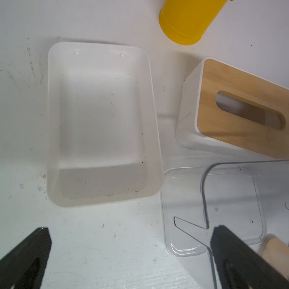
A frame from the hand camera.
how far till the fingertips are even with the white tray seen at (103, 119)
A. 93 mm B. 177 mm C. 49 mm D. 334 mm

B

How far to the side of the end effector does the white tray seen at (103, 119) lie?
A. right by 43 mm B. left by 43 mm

B

